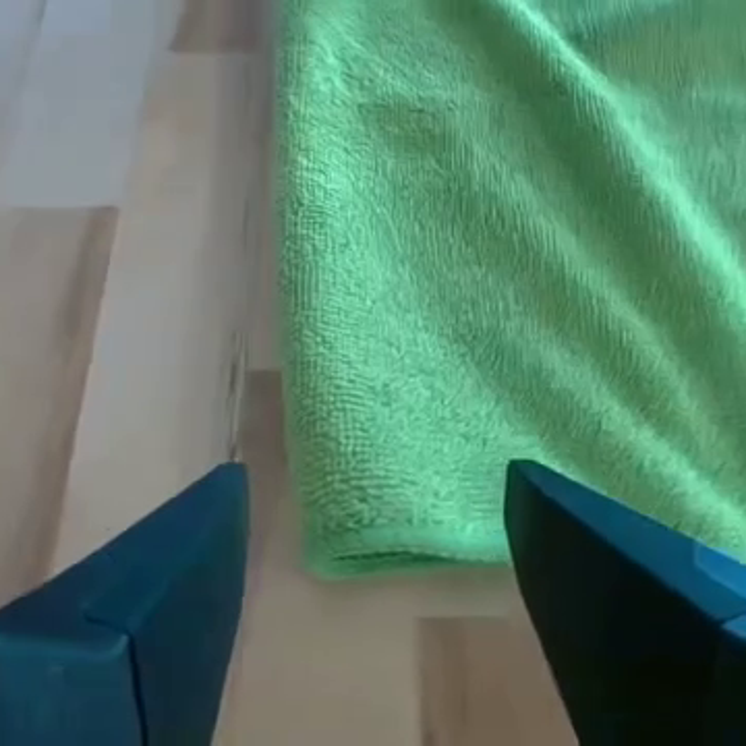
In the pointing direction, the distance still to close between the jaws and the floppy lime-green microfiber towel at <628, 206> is 4.5 inches.
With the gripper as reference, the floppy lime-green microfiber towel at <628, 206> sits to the right.
